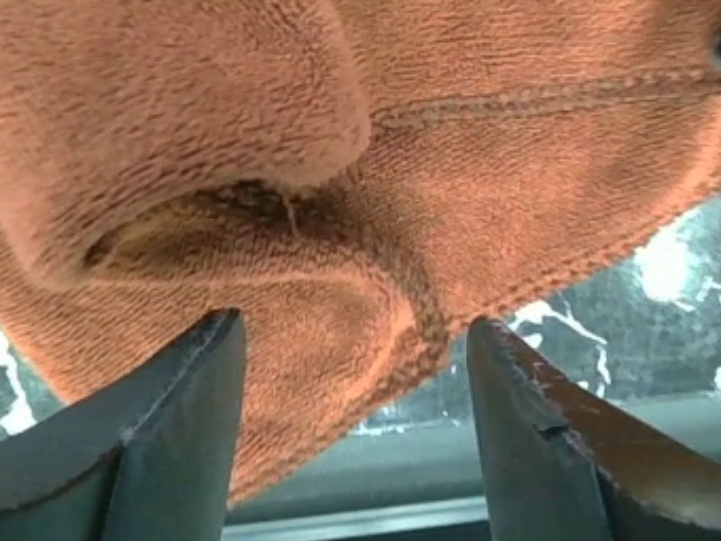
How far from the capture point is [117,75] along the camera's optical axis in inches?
4.48

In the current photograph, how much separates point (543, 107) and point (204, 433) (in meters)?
0.095

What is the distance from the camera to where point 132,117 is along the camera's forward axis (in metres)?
0.113

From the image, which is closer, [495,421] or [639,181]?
[495,421]

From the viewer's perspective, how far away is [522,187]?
0.174m

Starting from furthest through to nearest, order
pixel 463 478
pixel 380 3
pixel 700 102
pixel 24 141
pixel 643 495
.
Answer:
pixel 463 478 > pixel 700 102 > pixel 380 3 > pixel 24 141 > pixel 643 495

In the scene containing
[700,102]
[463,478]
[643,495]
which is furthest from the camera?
[463,478]

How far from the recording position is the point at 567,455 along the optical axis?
0.088 meters

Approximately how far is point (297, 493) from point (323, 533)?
0.014 metres

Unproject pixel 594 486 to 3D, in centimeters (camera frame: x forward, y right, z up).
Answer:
(7.8, 2.2, -2.0)

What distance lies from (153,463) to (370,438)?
114 millimetres

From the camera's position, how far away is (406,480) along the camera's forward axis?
208 millimetres

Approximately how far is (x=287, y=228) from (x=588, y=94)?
0.067 m

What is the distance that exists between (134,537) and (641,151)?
0.434 feet

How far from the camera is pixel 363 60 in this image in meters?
0.155

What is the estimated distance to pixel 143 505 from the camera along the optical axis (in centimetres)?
8.9

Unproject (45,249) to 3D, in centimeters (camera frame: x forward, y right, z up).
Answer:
(11.9, -4.5, 0.3)

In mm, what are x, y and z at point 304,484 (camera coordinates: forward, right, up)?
(204, -14, -52)

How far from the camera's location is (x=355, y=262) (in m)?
0.166

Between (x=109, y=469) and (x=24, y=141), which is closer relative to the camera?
(x=109, y=469)

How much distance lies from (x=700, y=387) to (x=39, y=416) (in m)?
0.160

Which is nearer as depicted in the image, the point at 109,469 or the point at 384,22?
the point at 109,469

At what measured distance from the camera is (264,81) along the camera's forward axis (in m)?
0.119
